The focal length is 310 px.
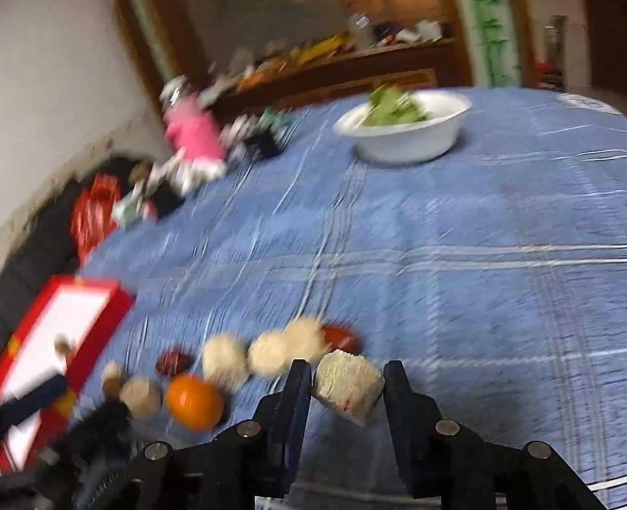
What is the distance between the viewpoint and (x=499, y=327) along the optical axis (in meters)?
0.14

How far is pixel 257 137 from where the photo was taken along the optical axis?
17.68 inches

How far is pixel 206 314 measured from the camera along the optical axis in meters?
0.23

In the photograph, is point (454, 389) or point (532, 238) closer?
point (454, 389)

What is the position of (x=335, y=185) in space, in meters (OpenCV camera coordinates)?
(0.022, -0.074, 0.328)

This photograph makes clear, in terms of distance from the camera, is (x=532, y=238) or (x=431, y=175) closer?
(x=532, y=238)

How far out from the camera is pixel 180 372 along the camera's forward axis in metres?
0.20

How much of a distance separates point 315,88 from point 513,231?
111.6 centimetres

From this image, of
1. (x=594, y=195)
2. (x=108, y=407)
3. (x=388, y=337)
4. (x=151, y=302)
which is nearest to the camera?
(x=108, y=407)

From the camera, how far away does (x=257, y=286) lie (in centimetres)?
23.8

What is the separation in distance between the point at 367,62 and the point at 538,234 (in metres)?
1.06

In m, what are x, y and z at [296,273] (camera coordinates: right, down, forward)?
(-0.013, 0.014, 0.236)

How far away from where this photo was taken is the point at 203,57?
1360 millimetres

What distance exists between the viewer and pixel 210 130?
526mm

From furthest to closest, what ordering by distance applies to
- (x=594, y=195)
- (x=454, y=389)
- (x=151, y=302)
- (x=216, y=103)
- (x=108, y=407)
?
(x=216, y=103), (x=151, y=302), (x=594, y=195), (x=454, y=389), (x=108, y=407)

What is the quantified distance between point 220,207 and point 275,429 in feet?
1.12

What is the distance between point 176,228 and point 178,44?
142.4 centimetres

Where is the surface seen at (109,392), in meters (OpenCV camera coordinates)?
(-0.155, 0.094, 0.180)

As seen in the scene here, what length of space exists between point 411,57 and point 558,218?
1.00 m

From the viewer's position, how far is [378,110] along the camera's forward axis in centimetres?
31.7

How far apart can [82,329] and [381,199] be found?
1.204ft

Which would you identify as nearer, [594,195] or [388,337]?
[388,337]

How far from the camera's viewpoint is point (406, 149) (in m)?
0.30
